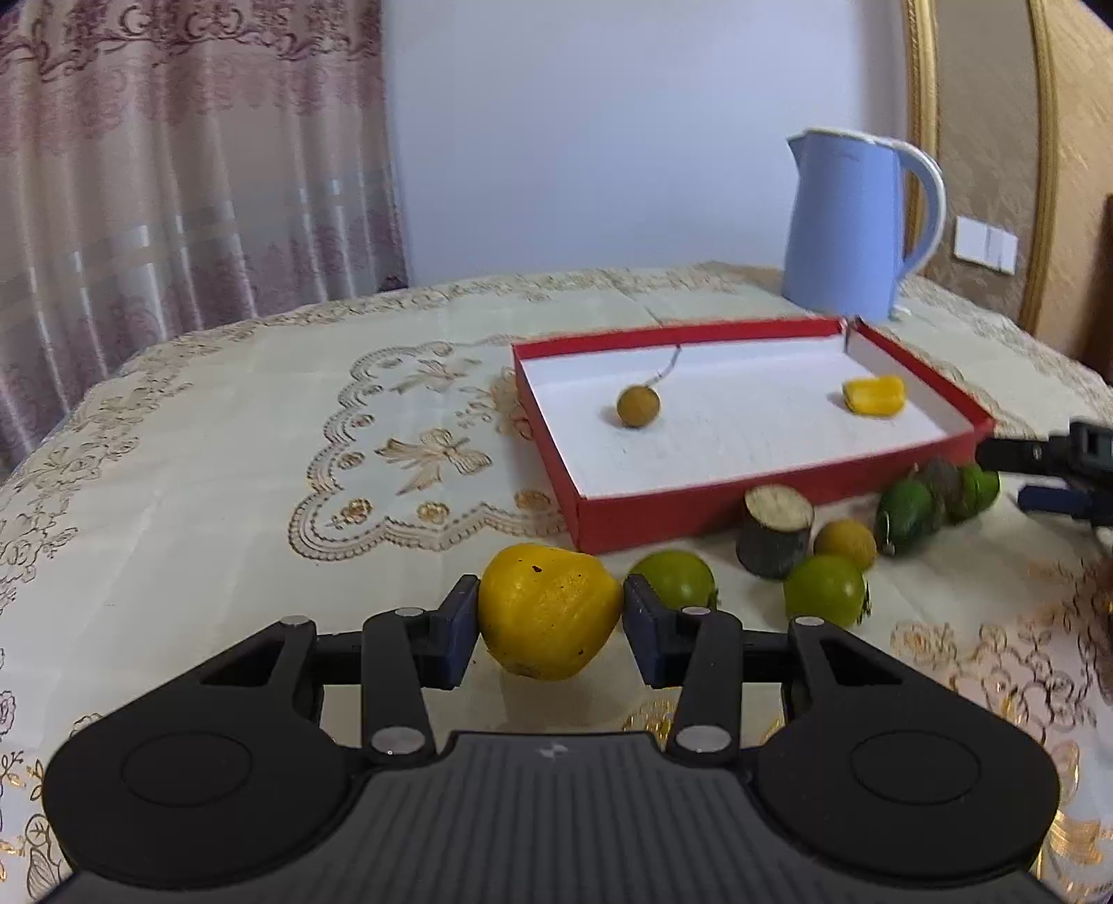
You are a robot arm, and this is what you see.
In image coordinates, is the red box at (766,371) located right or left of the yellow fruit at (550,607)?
right
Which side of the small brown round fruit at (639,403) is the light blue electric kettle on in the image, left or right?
right
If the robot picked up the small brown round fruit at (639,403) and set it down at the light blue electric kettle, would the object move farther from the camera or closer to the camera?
farther
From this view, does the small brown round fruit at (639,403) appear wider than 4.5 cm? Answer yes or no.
no
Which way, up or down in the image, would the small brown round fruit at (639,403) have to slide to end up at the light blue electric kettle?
up
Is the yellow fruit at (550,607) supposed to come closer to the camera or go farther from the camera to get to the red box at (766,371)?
farther
